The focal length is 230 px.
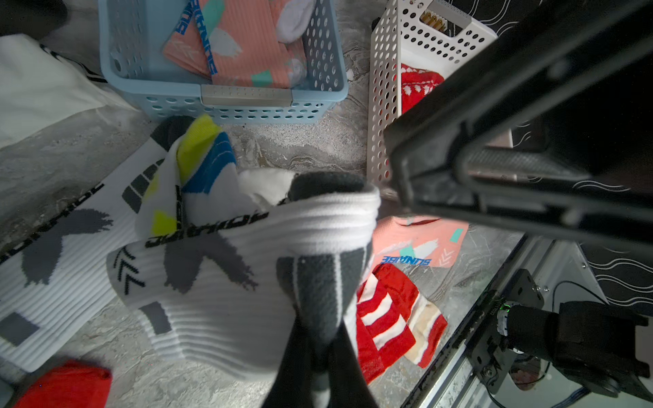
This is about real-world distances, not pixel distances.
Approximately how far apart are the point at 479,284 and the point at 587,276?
32.9 centimetres

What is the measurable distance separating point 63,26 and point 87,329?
0.912 feet

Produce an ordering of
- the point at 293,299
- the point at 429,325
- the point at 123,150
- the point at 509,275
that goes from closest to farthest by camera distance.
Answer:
1. the point at 293,299
2. the point at 123,150
3. the point at 429,325
4. the point at 509,275

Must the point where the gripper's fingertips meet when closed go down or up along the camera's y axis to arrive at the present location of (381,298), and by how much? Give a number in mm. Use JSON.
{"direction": "down", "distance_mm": 71}

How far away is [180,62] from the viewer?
257 millimetres

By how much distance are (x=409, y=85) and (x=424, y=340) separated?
1.064 feet

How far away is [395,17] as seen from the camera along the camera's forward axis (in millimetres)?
315

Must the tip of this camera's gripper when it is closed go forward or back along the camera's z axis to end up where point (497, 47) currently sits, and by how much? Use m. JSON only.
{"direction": "back", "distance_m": 0.033}

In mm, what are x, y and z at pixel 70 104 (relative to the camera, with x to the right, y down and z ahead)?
(-241, -79, 218)

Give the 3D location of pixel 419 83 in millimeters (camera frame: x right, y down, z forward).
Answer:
(136, -142, 317)

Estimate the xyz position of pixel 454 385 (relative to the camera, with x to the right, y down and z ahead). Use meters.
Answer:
(0.188, 0.254, 0.322)

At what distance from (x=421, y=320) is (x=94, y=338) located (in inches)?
14.00

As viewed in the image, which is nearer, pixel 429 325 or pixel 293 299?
pixel 293 299

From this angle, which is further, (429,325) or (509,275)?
(509,275)

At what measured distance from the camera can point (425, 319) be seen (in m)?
0.313

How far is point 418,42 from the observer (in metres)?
0.400

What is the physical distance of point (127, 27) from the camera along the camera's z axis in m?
0.207

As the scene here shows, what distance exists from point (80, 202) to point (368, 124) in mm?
344

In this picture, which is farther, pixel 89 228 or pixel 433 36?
pixel 433 36

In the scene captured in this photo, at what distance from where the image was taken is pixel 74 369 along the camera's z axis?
18.1 cm

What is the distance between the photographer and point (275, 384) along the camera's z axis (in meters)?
0.060

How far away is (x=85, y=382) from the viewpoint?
7.12 inches

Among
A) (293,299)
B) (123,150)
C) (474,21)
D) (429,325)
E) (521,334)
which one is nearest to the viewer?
(293,299)

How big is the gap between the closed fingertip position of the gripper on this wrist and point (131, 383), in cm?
22.7

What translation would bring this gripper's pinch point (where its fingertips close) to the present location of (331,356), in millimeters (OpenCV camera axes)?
(3, -4, -26)

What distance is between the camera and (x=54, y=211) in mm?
204

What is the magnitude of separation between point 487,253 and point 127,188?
519mm
